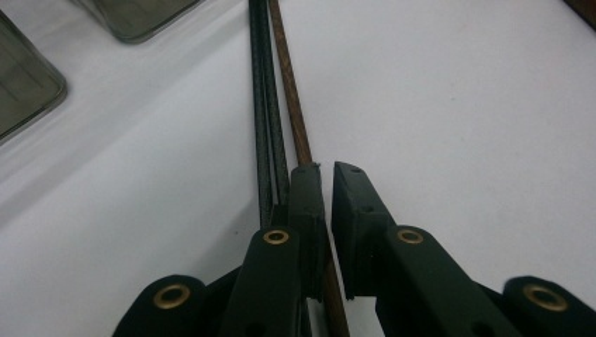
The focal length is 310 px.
<question>How far away does the brown chopstick near column 290, row 106 sit from the point where this was shot? I need it in cm. Number only.</question>
<answer>14.0</answer>
<question>How far away does pixel column 547, row 79 sit from the point where this was shot? I need it in cm. Number only.</question>
<answer>15.7</answer>
<question>How far away does pixel column 40, row 103 sit from the point where this was shot? I need it in cm. Number only.</question>
<answer>12.7</answer>
<question>How far away does pixel column 79, row 69 sit from the point where this was shot? I need it in cm. Number only.</question>
<answer>14.2</answer>
